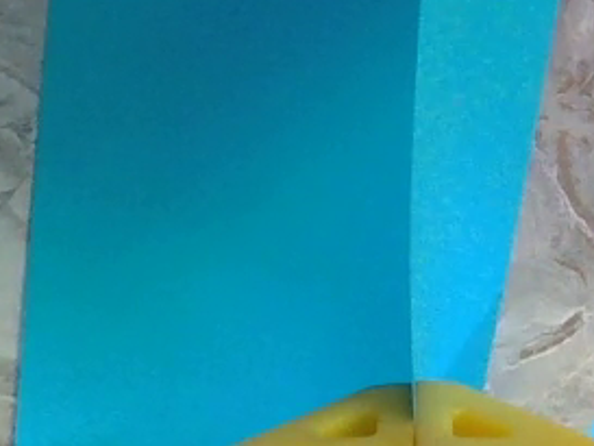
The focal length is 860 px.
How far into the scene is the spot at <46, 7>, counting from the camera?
About 102 millimeters
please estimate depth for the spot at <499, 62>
About 147 millimeters
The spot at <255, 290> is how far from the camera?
About 130 millimeters
